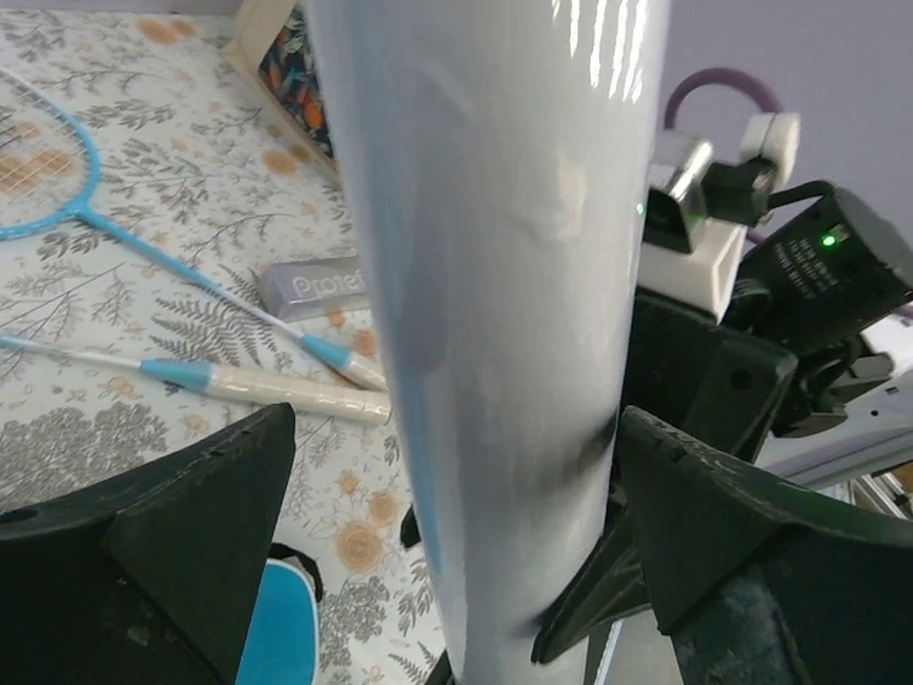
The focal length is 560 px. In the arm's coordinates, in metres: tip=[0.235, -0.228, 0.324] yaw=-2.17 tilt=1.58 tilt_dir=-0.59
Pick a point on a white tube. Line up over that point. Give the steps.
White tube: pixel (492, 122)
Spot straight below the gripper: (451, 419)
Error right in the image ≈ -0.040 m (measured in the arm's xy plane; from this camera angle, the point appears right of the landing spot)
Error up in the image ≈ 0.004 m
Image right, in the arm's axes = (cos(yaw), sin(yaw)) = (cos(-2.17), sin(-2.17)) = (-0.564, -0.826)
Image up, in the arm's axes = (-sin(yaw), cos(yaw)) = (0.826, -0.564)
Move = error right × image right + error up × image up = -0.040 × (-0.564, -0.826) + 0.004 × (0.826, -0.564) = (0.026, 0.031) m
New position = tip + move = (0.235, -0.228) + (0.026, 0.031) = (0.261, -0.197) m
Length of the move = √(0.026² + 0.031²) = 0.040 m
Lined up before the move (within 0.02 m)? 0.040 ≥ 0.02, so no
